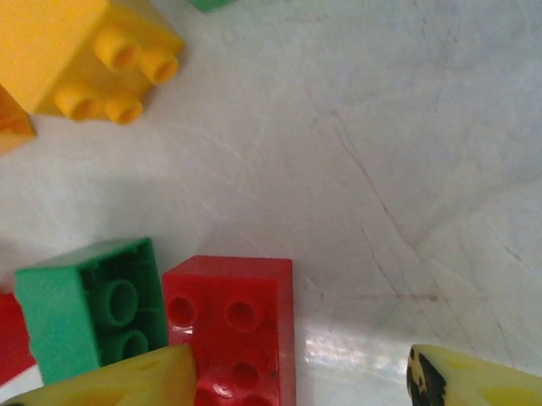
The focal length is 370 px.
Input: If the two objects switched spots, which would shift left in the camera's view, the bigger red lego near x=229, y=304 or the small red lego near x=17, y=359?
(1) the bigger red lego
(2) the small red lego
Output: 1
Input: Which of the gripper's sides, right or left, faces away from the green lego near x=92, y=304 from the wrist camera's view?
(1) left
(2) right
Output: 2
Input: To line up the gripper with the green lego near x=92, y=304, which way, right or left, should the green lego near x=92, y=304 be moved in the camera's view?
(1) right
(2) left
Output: 1
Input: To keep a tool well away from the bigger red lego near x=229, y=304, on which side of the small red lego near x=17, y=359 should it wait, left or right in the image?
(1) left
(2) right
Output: 1
